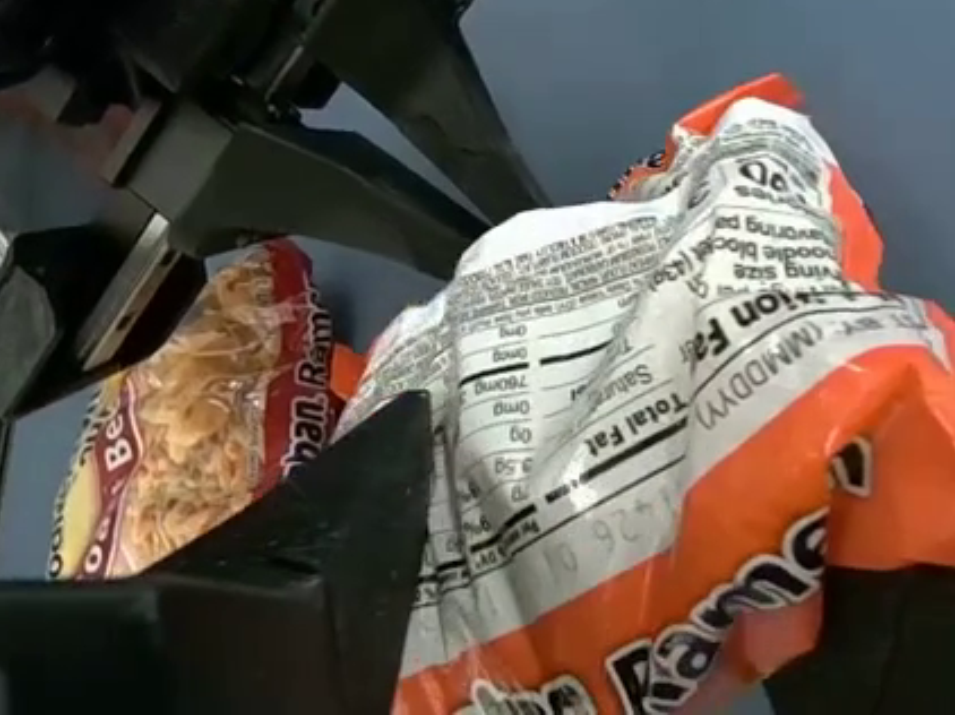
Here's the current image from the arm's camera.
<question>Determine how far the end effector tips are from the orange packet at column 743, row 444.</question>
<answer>Roughly 1.6 inches.</answer>
